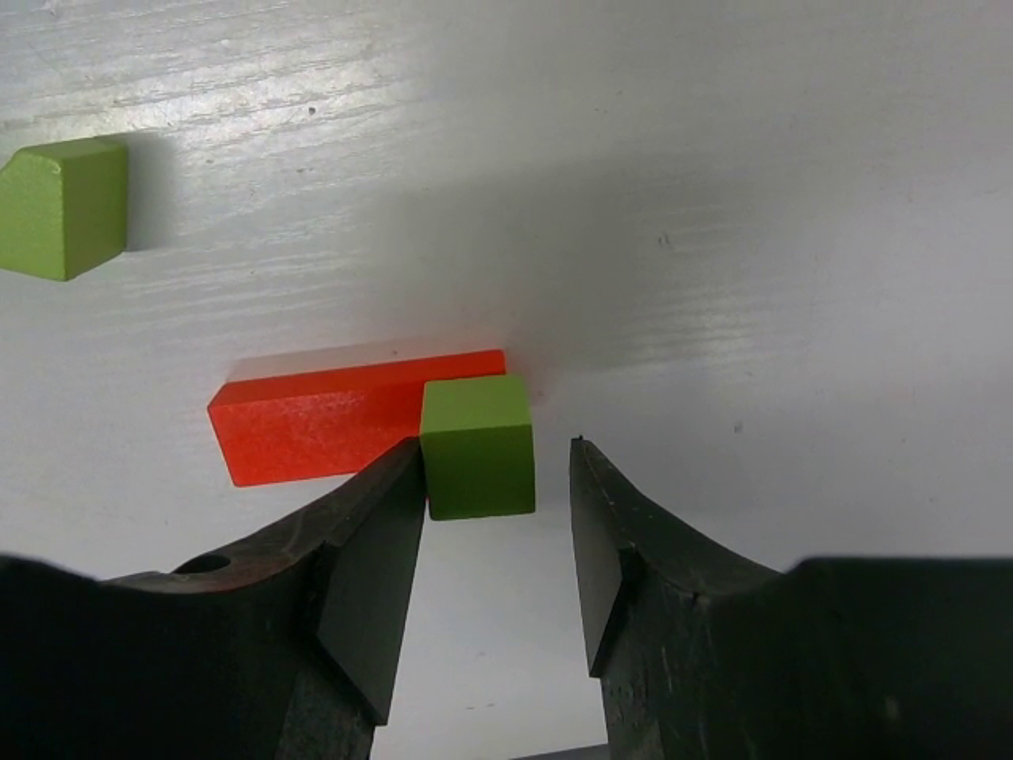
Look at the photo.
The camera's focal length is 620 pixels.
Could a parallel gripper set to 0.47 inches close around the green cube at x=477, y=418?
[A] No
[B] Yes
A
Estimate the camera's range to the green curved block at x=60, y=189.
[A] 2.9 inches
[B] 4.7 inches
B
The green cube at x=477, y=418 and the green curved block at x=60, y=189: distance?
[A] 0.9 inches
[B] 3.7 inches
[C] 1.4 inches
[D] 2.3 inches
B
